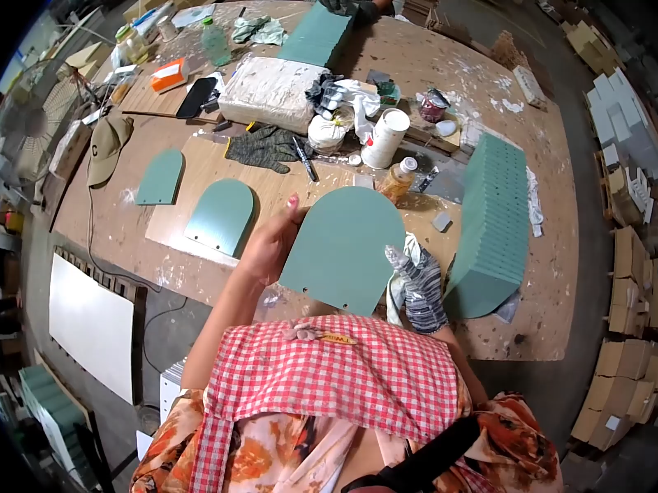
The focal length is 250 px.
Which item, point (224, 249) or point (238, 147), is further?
point (238, 147)

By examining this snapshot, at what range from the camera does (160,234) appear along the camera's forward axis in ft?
1.82

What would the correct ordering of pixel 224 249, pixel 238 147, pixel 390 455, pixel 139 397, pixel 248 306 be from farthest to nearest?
1. pixel 139 397
2. pixel 238 147
3. pixel 224 249
4. pixel 248 306
5. pixel 390 455

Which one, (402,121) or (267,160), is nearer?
(402,121)

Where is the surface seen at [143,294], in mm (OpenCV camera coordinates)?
(-1241, 309, 1326)

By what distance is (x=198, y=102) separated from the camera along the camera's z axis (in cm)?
59.3

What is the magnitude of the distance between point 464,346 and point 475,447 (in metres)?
0.50

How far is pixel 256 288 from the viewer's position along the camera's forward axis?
1.127 feet

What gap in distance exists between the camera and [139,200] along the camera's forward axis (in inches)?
22.23

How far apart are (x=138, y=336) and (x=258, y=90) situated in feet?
5.50

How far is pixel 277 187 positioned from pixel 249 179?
0.252 feet

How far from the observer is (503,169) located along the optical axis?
49.8cm

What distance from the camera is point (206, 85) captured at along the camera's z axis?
594mm

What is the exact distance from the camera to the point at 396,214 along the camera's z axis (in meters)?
0.34

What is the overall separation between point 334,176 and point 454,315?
1.518 feet

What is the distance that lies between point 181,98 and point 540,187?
1282 mm

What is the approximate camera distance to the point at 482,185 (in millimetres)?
491

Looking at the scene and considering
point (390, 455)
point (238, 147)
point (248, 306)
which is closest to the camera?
point (390, 455)

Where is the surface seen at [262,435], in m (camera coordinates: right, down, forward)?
(-0.055, 0.146, 0.152)

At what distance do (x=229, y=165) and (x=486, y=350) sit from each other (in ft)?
2.82

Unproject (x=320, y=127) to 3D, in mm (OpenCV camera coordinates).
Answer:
(-24, -280, 552)

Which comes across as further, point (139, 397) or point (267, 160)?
point (139, 397)

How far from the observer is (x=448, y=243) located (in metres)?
0.60
